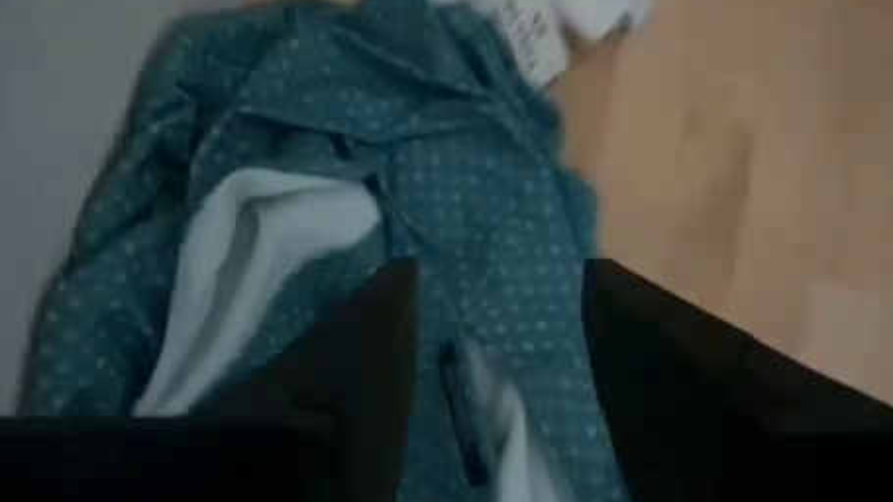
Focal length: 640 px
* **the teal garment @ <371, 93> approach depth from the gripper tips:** 154 mm
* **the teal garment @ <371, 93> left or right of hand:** left
